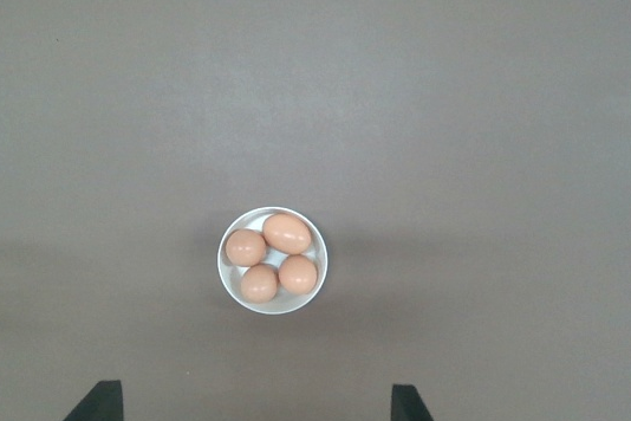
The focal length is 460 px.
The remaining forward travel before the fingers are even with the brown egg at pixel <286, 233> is 0.336 meters.
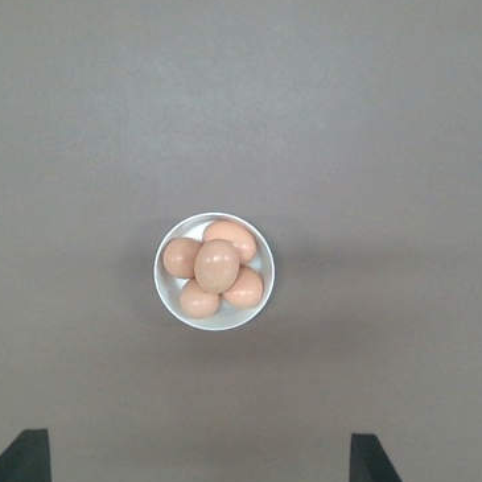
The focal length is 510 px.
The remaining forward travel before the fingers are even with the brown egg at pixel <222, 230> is 0.353 meters.
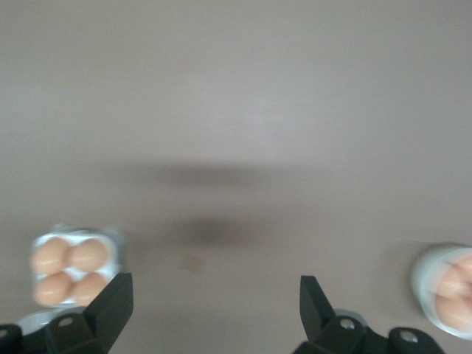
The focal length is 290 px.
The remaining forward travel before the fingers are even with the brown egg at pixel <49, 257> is 0.178 meters.
